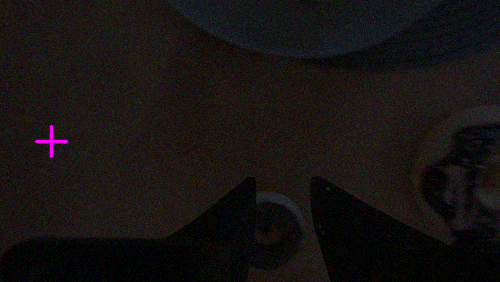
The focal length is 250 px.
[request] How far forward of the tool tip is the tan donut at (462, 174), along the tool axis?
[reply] 0.028m.
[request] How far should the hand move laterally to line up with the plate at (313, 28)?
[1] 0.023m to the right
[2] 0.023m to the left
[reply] 1
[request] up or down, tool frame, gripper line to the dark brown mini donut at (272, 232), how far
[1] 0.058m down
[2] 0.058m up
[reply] 1
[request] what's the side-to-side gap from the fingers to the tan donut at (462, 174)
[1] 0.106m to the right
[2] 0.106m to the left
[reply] 1
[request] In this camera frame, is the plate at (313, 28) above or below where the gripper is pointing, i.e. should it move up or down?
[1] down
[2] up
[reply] 2
